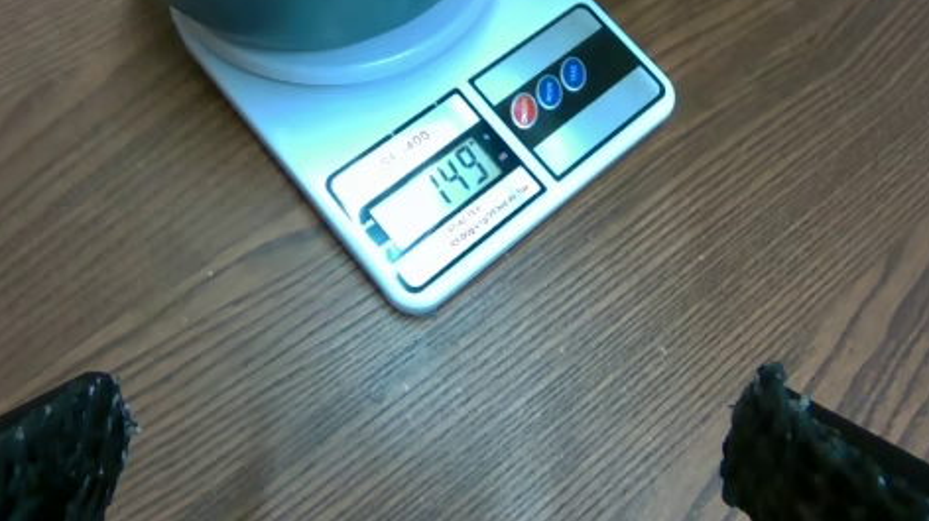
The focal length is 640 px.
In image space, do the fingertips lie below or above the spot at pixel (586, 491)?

Above

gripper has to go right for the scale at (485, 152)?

Yes

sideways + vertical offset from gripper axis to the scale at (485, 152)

1.9 centimetres to the right, 2.8 centimetres down

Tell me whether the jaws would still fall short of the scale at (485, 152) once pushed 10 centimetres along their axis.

Yes

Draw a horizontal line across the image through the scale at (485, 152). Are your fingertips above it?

No

